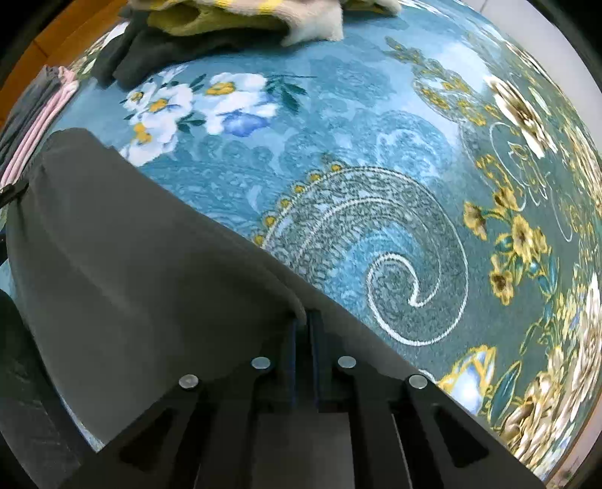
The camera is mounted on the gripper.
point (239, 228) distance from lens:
5.7in
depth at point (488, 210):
5.6in
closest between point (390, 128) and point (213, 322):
point (213, 322)
